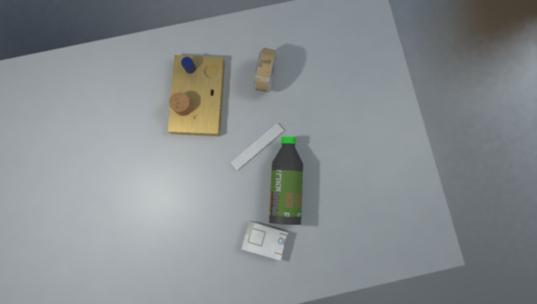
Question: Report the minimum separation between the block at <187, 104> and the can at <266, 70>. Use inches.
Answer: 3in

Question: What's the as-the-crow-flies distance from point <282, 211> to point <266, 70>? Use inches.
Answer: 11in

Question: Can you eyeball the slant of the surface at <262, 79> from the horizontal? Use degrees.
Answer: 46°

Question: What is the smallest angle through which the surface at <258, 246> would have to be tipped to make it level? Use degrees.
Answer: 0°

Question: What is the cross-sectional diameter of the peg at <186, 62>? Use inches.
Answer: 1in

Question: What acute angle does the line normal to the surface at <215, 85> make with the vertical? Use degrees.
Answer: 0°

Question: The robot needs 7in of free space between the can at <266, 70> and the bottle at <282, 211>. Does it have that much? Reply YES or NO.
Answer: NO

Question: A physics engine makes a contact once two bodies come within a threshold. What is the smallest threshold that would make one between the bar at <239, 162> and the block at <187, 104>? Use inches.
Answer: 2in

